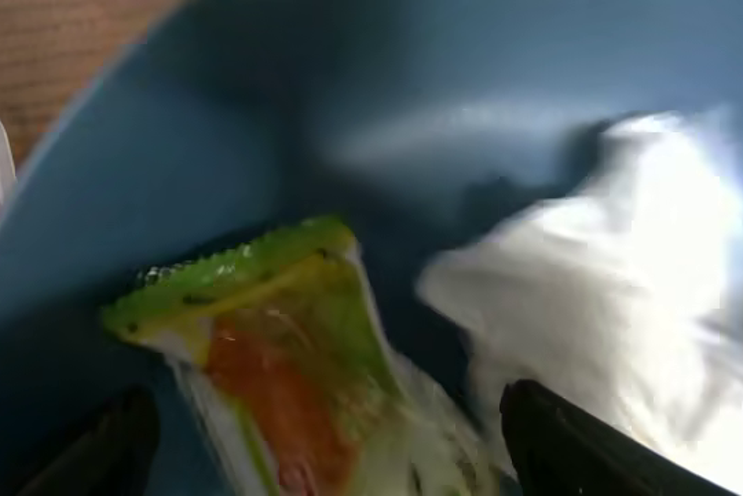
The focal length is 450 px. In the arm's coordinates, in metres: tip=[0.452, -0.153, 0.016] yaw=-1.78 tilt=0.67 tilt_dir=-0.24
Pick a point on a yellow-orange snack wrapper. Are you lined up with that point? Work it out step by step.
Yellow-orange snack wrapper: at (282, 345)
Going straight down, the gripper lands at: (322, 407)
Gap right in the image ≈ -0.009 m
Gap up in the image ≈ 0.013 m
Image right, in the arm's axes = (cos(yaw), sin(yaw)) = (cos(-1.78), sin(-1.78)) = (-0.208, -0.978)
Image up, in the arm's axes = (-sin(yaw), cos(yaw)) = (0.978, -0.208)
Move = gap right * image right + gap up * image up = -0.009 * (-0.208, -0.978) + 0.013 * (0.978, -0.208) = (0.015, 0.006) m
New position = tip + move = (0.452, -0.153) + (0.015, 0.006) = (0.467, -0.147) m
Distance to move = sqrt(0.015^2 + 0.006^2) = 0.016 m
Lined up (within 0.02 m)? 0.016 < 0.02, so yes
